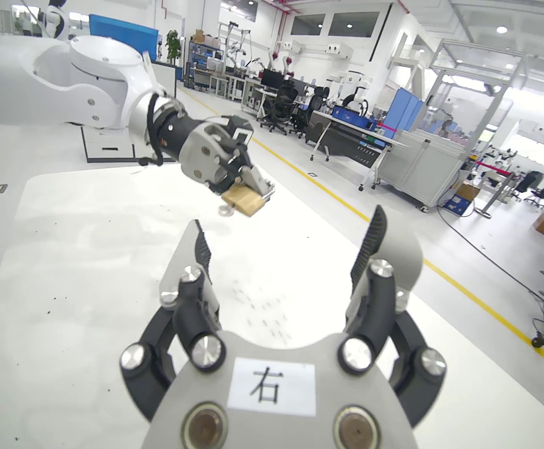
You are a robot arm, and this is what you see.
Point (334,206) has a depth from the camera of 2.19 meters.
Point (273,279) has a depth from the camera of 0.35 meters.
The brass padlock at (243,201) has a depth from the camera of 0.24 meters.
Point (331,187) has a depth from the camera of 2.57 meters.
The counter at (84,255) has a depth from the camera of 0.30 meters.
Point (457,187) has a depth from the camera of 2.69 meters.
